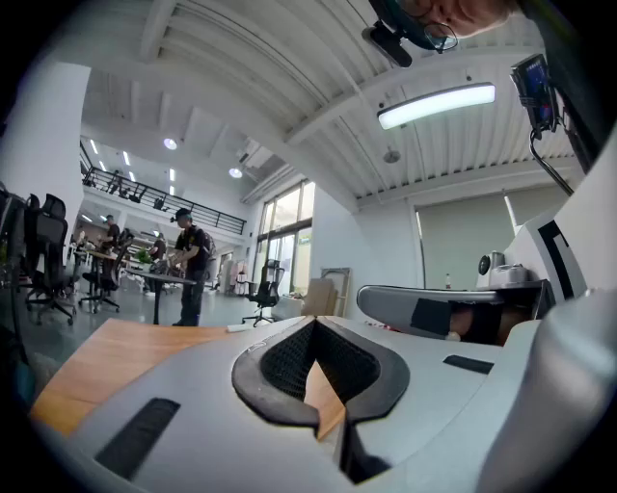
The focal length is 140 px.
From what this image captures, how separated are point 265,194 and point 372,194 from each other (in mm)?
4507

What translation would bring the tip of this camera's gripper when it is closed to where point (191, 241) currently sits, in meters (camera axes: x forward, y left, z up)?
(1.516, 1.612, 0.109)

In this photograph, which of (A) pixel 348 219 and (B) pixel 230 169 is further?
(B) pixel 230 169

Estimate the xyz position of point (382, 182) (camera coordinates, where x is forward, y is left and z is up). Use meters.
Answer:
(2.273, -1.229, 1.096)

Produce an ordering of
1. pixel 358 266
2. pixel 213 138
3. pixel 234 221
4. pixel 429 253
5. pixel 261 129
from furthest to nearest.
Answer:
1. pixel 234 221
2. pixel 213 138
3. pixel 358 266
4. pixel 429 253
5. pixel 261 129

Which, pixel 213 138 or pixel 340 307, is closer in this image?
pixel 340 307

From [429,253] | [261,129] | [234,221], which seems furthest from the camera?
[234,221]

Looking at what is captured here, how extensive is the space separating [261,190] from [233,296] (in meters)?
4.28

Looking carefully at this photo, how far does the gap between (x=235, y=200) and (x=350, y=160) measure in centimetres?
582.5

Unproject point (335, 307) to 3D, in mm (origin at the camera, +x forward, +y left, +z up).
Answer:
(2533, -450, -1147)

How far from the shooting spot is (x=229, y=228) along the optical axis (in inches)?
229.47

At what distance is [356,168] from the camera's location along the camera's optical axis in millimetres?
2048

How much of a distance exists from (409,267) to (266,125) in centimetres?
276.9

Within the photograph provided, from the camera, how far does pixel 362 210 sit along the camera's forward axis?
2.87 m

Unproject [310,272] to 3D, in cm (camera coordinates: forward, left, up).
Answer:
(330.6, 1.2, -63.8)

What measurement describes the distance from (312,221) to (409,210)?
2217mm

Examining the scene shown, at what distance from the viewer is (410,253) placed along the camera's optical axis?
2.10 meters

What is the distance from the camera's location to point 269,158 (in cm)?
466.3

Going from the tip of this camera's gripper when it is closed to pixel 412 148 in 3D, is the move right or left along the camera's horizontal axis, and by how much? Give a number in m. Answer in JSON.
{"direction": "right", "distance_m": 1.325}

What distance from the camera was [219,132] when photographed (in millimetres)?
3643

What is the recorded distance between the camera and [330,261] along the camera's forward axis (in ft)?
10.05

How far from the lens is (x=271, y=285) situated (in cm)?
242.6

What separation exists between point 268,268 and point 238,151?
4579 millimetres

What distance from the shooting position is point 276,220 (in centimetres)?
540.2

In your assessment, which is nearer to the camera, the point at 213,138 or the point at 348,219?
the point at 348,219

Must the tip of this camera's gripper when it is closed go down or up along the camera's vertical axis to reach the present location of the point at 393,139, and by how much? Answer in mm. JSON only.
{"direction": "up", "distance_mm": 1376}

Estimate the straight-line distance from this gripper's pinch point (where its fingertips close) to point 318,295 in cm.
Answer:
287.0
